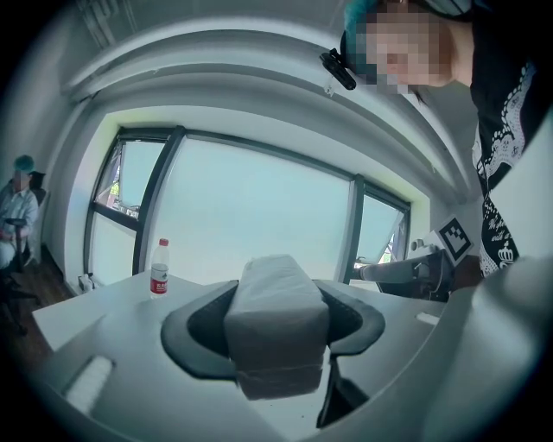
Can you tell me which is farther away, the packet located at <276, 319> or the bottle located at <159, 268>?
The bottle
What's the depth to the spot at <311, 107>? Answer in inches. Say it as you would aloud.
Twenty-nine inches
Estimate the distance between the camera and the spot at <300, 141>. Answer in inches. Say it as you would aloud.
Thirty-four inches
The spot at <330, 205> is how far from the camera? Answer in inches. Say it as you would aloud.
Forty-four inches
